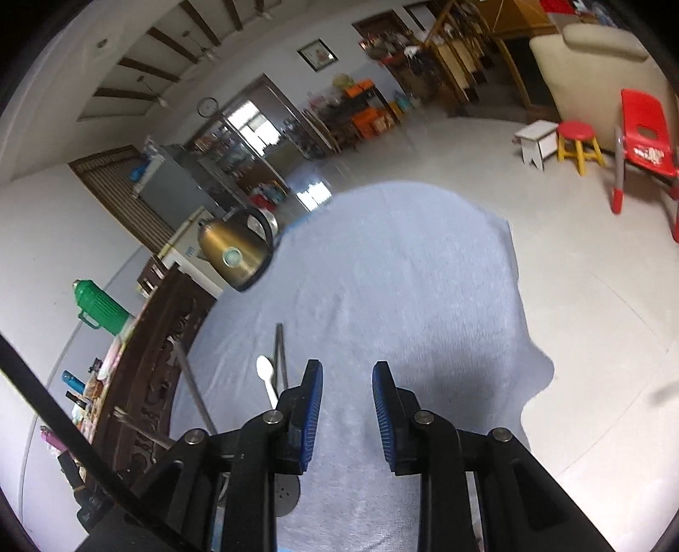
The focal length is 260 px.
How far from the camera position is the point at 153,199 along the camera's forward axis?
227.2cm

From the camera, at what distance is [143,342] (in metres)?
0.635

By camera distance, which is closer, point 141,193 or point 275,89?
point 141,193

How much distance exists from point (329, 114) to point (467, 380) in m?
4.120

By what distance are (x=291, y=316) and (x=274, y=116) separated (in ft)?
14.587

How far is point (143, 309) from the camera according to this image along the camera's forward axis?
0.725 m

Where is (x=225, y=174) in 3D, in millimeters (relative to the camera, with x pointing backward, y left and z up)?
(-3460, 1867, 1954)

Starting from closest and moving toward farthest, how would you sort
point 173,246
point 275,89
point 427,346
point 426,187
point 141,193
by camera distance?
point 427,346, point 426,187, point 173,246, point 141,193, point 275,89

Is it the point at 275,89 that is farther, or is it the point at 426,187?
the point at 275,89

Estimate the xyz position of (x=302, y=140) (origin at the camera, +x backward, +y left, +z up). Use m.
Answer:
(-3.946, 0.727, 2.795)

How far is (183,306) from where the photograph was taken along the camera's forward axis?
0.892m

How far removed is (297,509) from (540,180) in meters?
1.633

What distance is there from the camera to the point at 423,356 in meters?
0.264

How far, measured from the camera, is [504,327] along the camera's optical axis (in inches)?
8.82

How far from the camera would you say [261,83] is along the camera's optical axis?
3015 mm

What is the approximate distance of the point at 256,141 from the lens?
366.8 centimetres

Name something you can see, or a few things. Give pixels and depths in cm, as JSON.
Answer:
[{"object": "metal utensil", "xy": [279, 356], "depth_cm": 41.5}, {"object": "spoon", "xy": [267, 380], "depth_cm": 39.4}]

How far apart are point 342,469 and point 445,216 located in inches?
14.97
